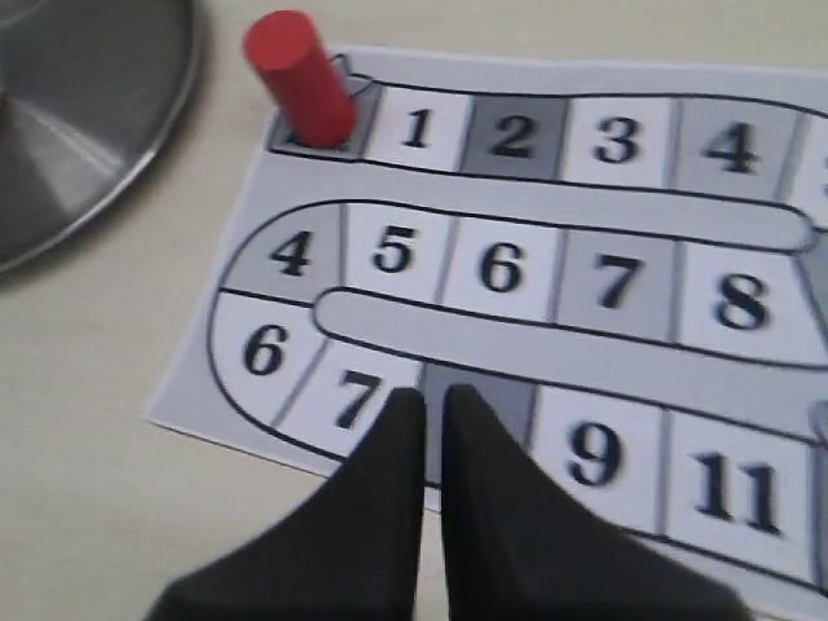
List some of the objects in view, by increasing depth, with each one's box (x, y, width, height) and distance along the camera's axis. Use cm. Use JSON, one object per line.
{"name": "red cylinder", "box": [243, 10, 114, 139], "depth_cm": 27.3}
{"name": "dark gray metal pan", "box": [0, 0, 203, 272], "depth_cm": 36.2}

